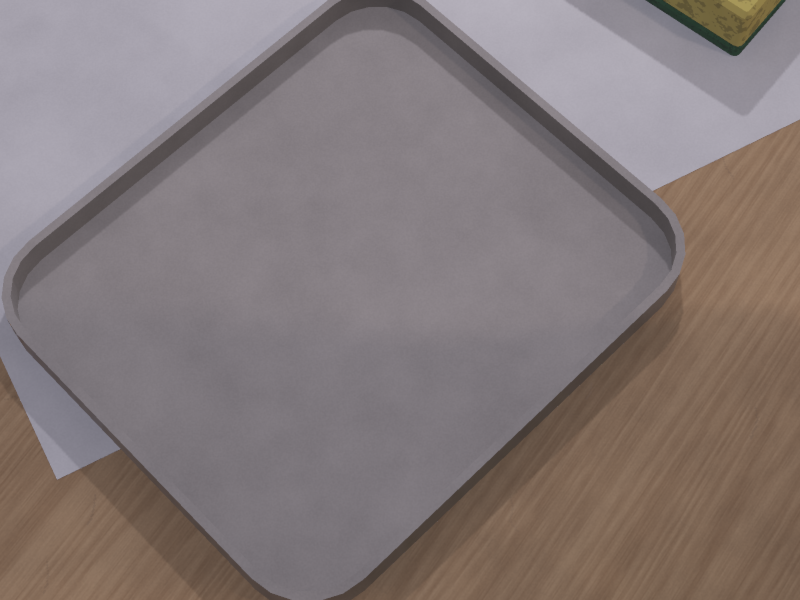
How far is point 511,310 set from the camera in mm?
613

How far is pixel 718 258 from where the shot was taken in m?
0.62

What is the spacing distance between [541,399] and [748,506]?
8.3 cm

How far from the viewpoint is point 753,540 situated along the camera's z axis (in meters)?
0.58

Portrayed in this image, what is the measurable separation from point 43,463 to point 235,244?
10.9 centimetres

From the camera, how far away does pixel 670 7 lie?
665mm

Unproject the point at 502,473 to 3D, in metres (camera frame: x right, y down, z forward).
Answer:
(0.037, 0.062, 0.590)

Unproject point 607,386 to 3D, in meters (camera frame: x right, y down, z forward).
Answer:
(0.076, 0.032, 0.603)

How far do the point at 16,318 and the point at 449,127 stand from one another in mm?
182

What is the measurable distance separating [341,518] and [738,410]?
0.15 meters

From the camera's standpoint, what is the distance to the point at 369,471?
587 millimetres

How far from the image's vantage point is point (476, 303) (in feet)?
2.02

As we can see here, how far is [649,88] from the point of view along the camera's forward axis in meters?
0.66

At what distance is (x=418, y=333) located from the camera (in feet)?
2.00

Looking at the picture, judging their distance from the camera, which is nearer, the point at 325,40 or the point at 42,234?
the point at 42,234

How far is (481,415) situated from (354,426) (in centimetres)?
4.6

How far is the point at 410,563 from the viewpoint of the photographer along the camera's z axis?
57.6 centimetres

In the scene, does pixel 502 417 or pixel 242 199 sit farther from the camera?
pixel 242 199

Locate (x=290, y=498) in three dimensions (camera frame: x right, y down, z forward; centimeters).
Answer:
(-3.9, 7.0, 58.3)

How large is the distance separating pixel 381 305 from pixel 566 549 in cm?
11.4

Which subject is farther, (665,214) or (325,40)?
(325,40)
